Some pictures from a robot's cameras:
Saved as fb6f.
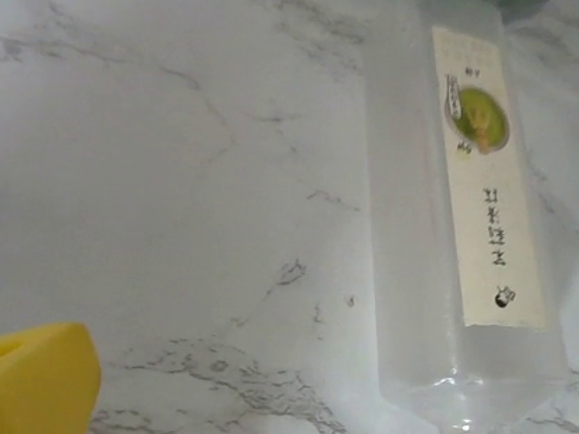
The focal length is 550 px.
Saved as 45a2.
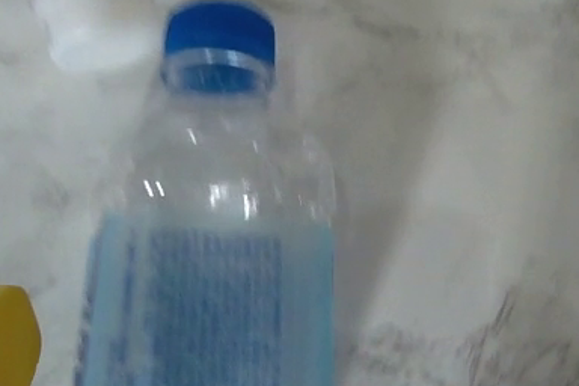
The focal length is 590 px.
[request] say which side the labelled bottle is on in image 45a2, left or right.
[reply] Left
